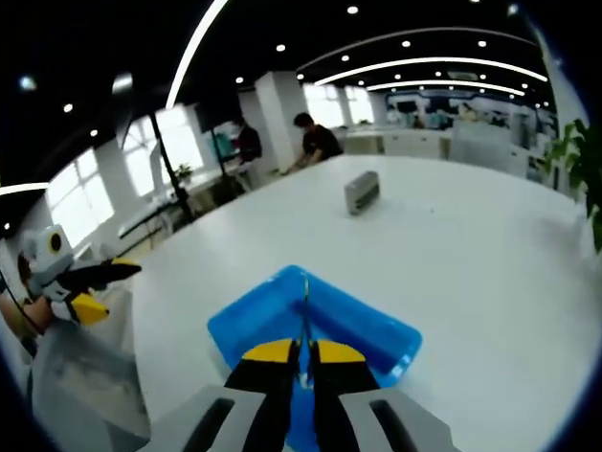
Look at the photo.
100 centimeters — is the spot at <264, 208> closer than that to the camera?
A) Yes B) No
A
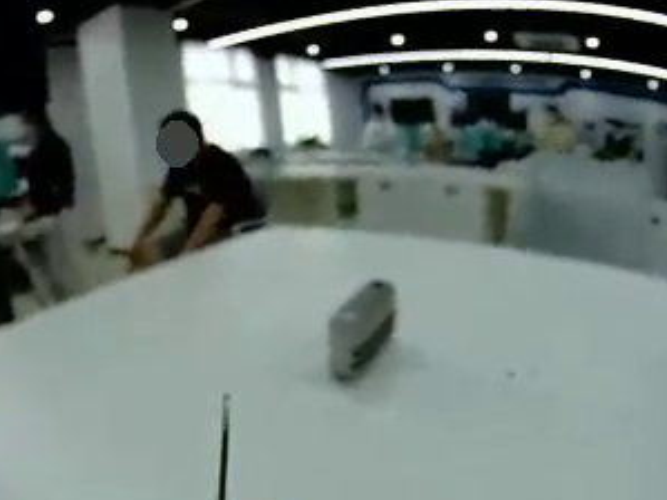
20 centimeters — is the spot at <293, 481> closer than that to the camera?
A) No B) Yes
A
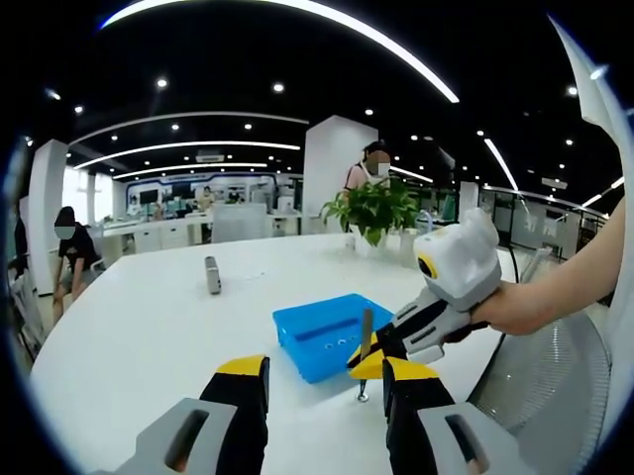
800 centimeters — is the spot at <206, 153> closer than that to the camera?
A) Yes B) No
A
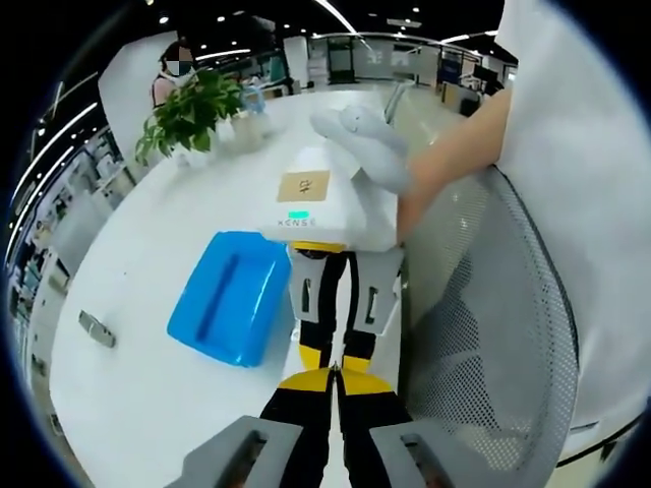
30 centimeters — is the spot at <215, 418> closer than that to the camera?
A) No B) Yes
B
